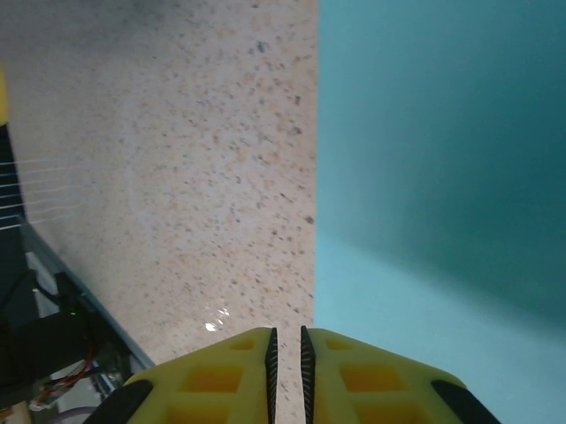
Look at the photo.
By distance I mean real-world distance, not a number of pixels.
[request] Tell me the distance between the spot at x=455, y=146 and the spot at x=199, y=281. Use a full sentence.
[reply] The estimated distance from the spot at x=199, y=281 to the spot at x=455, y=146 is 0.170 m.
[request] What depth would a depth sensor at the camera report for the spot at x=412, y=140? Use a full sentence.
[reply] The distance from the camera to the spot at x=412, y=140 is 0.109 m.
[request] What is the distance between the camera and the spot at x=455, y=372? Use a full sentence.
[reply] The picture puts the spot at x=455, y=372 at a depth of 0.116 m.
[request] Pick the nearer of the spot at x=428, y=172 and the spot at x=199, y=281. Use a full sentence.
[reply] Measured from the camera, the closer of the spot at x=428, y=172 and the spot at x=199, y=281 is the spot at x=428, y=172.
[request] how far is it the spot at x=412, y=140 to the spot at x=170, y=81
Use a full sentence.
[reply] Taking depth into account, the spot at x=412, y=140 and the spot at x=170, y=81 are 0.143 m apart.
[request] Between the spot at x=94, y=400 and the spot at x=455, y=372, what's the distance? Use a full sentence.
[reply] The spot at x=94, y=400 and the spot at x=455, y=372 are 0.507 m apart.
